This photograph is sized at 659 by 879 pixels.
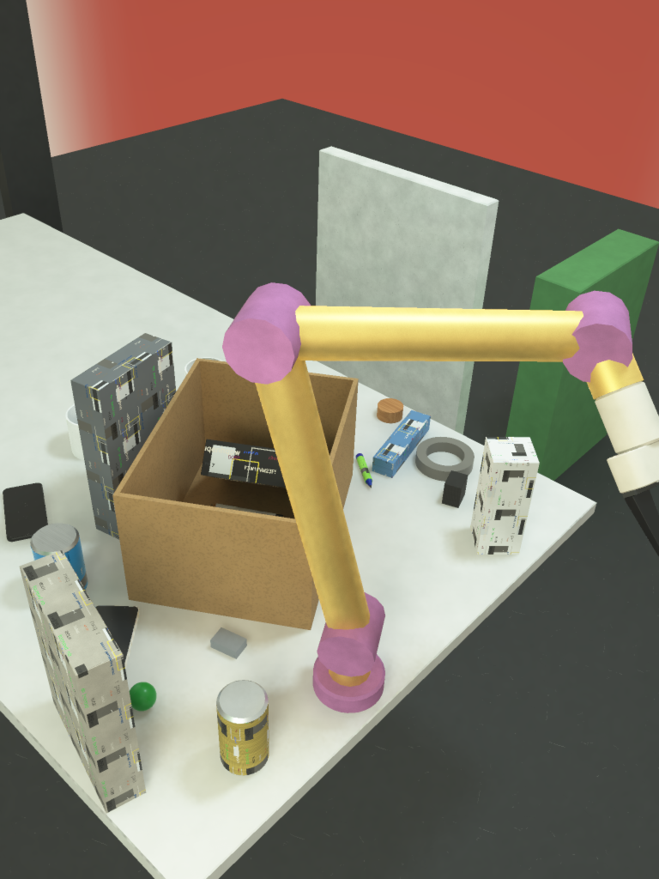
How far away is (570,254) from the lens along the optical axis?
4.747 metres

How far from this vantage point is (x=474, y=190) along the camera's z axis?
549.6 centimetres

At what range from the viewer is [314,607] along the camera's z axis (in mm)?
1357

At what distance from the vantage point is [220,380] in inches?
62.49

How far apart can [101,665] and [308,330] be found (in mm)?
433

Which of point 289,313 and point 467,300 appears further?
point 467,300

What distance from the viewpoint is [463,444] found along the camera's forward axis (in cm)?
172.0

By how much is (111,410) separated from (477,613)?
0.669 meters

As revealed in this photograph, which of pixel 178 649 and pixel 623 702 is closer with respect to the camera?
pixel 178 649

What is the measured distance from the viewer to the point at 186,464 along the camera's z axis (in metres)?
1.577

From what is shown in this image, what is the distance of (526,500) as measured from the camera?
56.25 inches

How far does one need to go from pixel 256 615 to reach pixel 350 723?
236mm

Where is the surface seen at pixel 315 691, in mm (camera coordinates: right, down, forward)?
(-21, 365, 1247)

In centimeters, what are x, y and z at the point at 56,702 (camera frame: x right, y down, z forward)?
(-37.9, 36.5, 119.4)

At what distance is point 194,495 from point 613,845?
1323 millimetres

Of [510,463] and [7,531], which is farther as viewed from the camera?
[7,531]

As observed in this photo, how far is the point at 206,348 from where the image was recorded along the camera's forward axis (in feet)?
6.675
